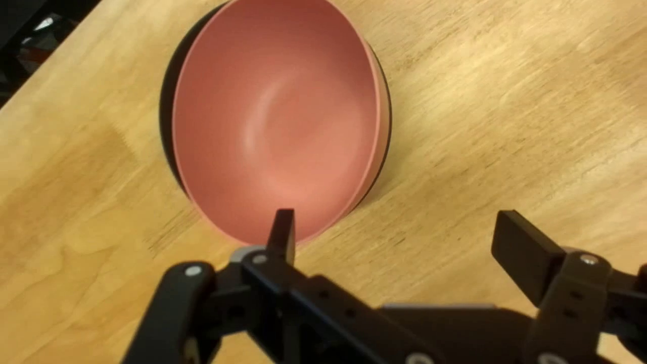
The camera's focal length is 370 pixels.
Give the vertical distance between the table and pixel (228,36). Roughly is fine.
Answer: 5 centimeters.
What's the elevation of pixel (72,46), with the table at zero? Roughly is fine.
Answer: 0 centimeters.
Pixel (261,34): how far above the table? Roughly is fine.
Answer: 4 centimeters.
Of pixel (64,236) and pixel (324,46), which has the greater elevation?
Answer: Pixel (324,46).
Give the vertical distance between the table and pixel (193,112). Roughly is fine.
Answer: 5 centimeters.
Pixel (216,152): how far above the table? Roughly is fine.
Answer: 4 centimeters.
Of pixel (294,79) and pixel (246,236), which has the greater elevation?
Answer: Pixel (246,236).
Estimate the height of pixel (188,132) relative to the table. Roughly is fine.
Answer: 5 centimeters.
